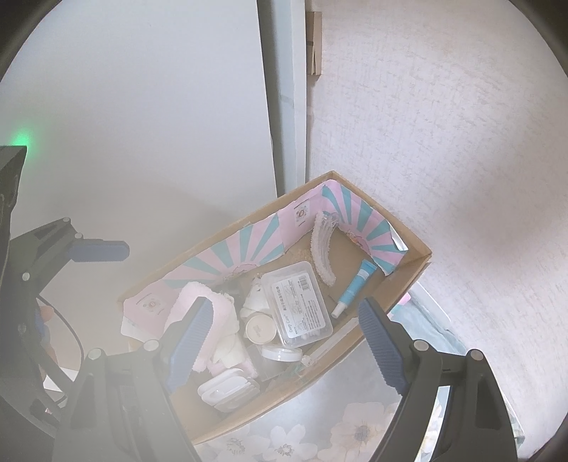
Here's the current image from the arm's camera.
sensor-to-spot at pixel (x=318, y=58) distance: 187 mm
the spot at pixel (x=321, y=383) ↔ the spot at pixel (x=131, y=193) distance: 335 mm
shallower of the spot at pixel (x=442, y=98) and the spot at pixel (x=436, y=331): the spot at pixel (x=442, y=98)
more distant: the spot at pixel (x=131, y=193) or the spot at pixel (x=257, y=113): the spot at pixel (x=257, y=113)
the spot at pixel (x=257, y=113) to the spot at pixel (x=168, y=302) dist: 258 mm
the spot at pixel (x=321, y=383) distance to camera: 243 mm
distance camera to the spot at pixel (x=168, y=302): 234 mm
